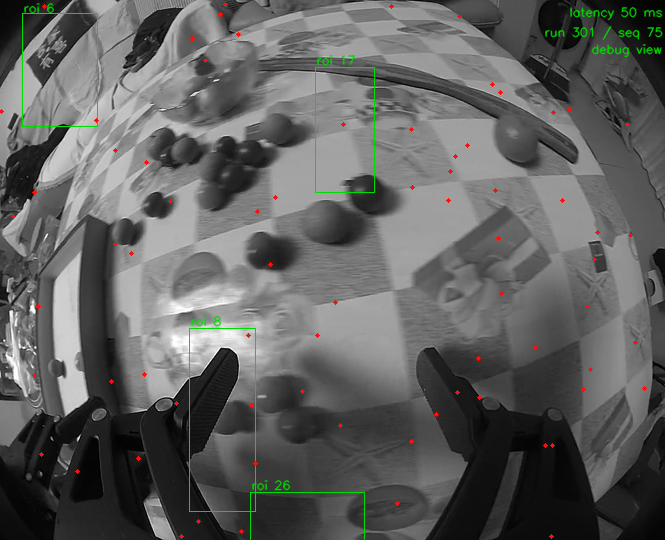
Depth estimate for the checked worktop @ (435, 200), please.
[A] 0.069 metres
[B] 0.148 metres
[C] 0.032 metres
[B] 0.148 metres
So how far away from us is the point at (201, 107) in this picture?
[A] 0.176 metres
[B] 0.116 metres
[A] 0.176 metres
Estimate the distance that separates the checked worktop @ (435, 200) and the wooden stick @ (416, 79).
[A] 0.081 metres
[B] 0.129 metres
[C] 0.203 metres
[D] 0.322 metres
[B] 0.129 metres
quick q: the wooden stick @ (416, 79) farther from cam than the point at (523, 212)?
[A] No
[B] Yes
[B] Yes
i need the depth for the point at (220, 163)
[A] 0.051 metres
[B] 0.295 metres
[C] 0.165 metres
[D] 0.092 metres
[C] 0.165 metres
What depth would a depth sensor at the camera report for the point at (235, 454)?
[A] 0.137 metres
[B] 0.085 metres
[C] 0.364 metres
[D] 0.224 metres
[A] 0.137 metres
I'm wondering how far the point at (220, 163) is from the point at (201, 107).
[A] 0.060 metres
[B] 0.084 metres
[B] 0.084 metres
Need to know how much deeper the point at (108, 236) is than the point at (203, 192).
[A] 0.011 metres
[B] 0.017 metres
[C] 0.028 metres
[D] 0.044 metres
[D] 0.044 metres
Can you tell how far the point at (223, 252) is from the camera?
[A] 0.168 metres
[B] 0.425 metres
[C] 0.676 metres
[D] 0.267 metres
[A] 0.168 metres
